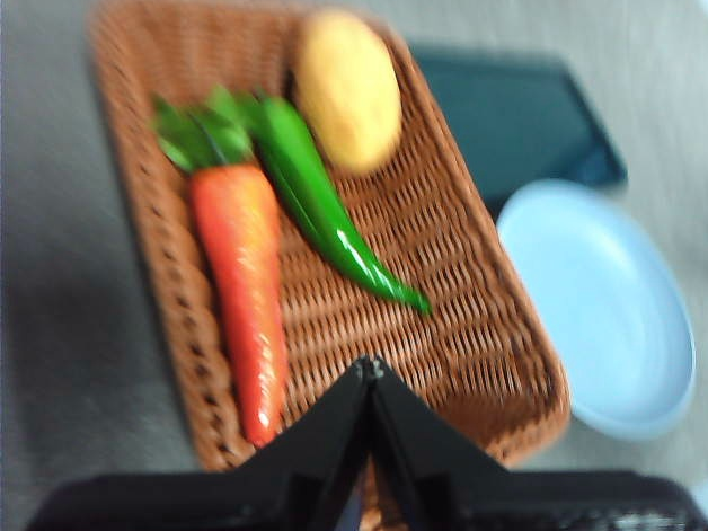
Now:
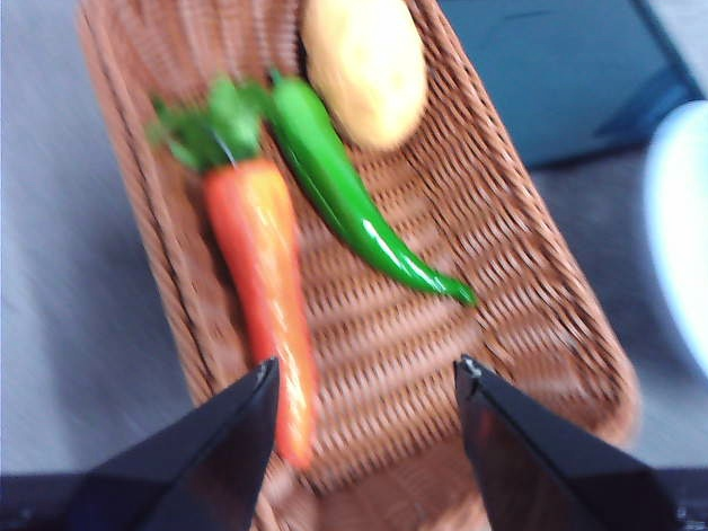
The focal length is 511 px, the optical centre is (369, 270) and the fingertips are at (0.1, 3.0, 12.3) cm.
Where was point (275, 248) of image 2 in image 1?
[258, 243]
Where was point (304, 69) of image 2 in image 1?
[290, 96]
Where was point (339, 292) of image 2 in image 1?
[308, 294]
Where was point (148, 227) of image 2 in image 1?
[146, 211]
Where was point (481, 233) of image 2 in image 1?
[439, 250]
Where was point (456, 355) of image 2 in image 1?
[410, 357]
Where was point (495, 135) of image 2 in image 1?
[454, 163]
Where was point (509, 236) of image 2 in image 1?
[463, 253]
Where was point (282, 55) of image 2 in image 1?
[269, 82]
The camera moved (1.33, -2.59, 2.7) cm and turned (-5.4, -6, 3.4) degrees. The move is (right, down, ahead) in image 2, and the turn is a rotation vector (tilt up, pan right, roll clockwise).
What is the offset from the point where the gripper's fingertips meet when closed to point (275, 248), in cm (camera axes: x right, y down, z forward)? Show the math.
In image 1: (258, 243)
Lens distortion: small
Without the rotation = (258, 243) rotated by (5.4, 6, -3.4) degrees = (309, 200)
Shift in y = 200 − 248 = -48 px
Pixels from centre = 200 − 270 = -70 px
Depth = (focal length × move down − pixels from centre × move ahead) ÷ shift = (511 × (-2.59) − (-70) × 2.7) ÷ (-48) = (-1323.49 − (-189)) ÷ (-48) = -1134.49 ÷ (-48) = 23.6 cm
Right of the camera = (x − centre x) × depth ÷ focal length = (275 − 369) × 23.6 ÷ 511 = -4.3 cm
Down from the camera = (y − centre y) × depth ÷ focal length = (248 − 270) × 23.6 ÷ 511 = -1.0 cm
Offset = (right, down, depth) − fingertips = (-4.3, -1.0, 23.6) − (0.1, 3.0, 12.3) = (-4.4, -4.0, 11.3) cm
Between the fingers? no
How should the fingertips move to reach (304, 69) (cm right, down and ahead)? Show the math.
In image 1: (290, 96)
Lens distortion: small
Without the rotation = (290, 96) rotated by (5.4, 6, -3.4) degrees = (330, 46)
Shift in x = 330 − 304 = 26 px
Pixels from centre = 330 − 369 = -39 px
Depth = (focal length × move right − pixels from centre × move ahead) ÷ shift = (511 × 1.33 − (-39) × 2.7) ÷ 26 = (679.63 − (-105.3)) ÷ 26 = 784.93 ÷ 26 = 30.2 cm
Right of the camera = (x − centre x) × depth ÷ focal length = (304 − 369) × 30.2 ÷ 511 = -3.8 cm
Down from the camera = (y − centre y) × depth ÷ focal length = (69 − 270) × 30.2 ÷ 511 = -11.9 cm
Offset = (right, down, depth) − fingertips = (-3.8, -11.9, 30.2) − (0.1, 3.0, 12.3) = (-3.9, -14.9, 17.9) cm
Between the fingers? no
